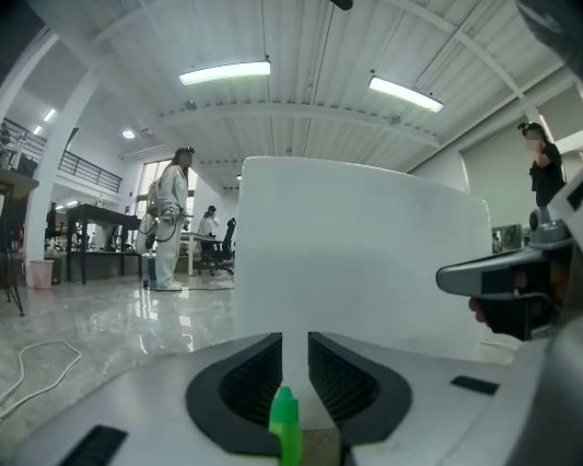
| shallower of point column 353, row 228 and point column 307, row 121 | Point column 353, row 228. |
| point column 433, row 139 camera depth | 2.57 meters. |
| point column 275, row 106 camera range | 2.47 meters. |
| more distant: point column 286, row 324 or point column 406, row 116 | Point column 406, row 116. |
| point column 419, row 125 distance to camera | 2.45 meters. |
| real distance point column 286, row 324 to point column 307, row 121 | 3.55 meters. |
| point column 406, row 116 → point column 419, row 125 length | 0.39 meters. |
